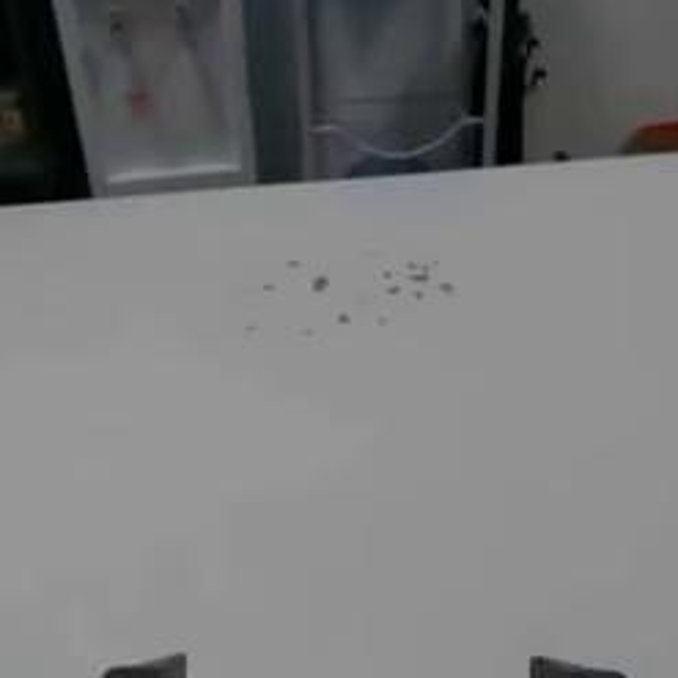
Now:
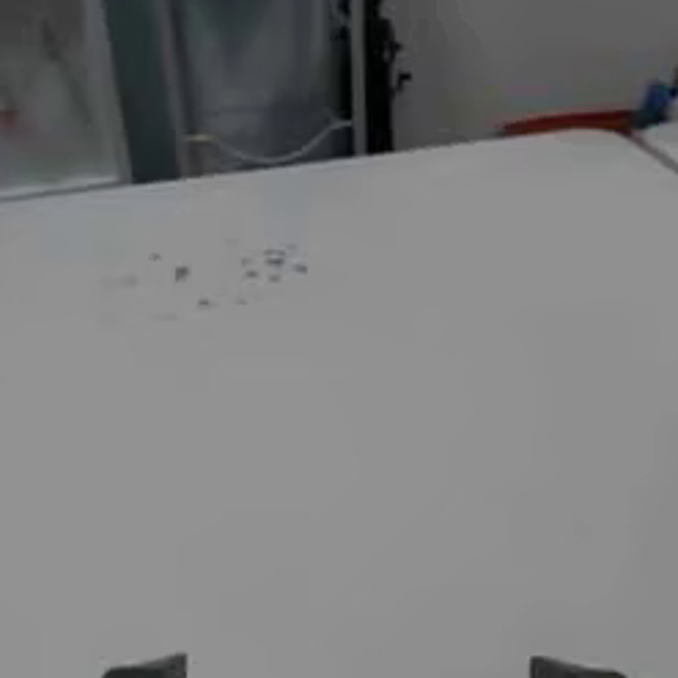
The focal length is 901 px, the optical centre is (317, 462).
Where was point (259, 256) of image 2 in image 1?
[401, 271]
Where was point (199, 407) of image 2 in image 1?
[330, 435]
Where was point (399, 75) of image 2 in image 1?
[534, 72]
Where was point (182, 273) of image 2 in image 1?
[320, 284]
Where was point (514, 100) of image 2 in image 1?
[655, 102]
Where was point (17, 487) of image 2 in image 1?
[139, 508]
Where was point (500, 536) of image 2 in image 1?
[662, 615]
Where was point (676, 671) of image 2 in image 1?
out of view
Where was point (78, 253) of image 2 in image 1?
[209, 256]
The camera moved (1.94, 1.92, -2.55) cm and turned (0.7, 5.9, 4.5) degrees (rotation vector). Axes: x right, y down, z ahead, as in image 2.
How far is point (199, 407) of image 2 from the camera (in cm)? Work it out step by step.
In image 1: (330, 435)
Lens distortion: small
Corrected for the turn = (330, 435) rotated by (-0.7, -5.9, -4.5) degrees = (235, 449)
Parallax in y = 449 - 407 = 42 px
Pixels from centre = 449 - 462 = -13 px
Depth = (focal length * move down - pixels from centre * move ahead) / parallax = (901 * 1.92 - (-13) * (-2.55)) / 42 = (1729.92 - 33.15) / 42 = 1696.77 / 42 = 40.4 cm
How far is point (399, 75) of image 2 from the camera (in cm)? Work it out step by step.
In image 1: (534, 72)
Lens distortion: small
Corrected for the turn = (534, 72) rotated by (-0.7, -5.9, -4.5) degrees = (407, 80)
Parallax in x = 407 - 399 = 8 px, too small to triangulate
Depth ~ 187.1 cm
